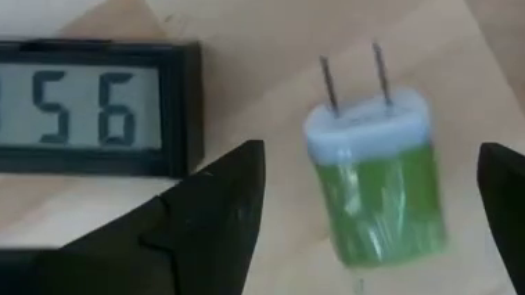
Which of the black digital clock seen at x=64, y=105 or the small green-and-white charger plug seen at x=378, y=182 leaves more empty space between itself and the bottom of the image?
The black digital clock.

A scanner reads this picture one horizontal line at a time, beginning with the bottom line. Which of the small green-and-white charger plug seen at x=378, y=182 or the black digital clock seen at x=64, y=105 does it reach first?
The small green-and-white charger plug.

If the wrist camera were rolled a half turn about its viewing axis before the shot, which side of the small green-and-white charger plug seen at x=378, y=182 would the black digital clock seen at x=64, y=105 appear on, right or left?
Right.

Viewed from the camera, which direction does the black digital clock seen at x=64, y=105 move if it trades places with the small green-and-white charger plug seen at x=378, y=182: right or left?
Right.

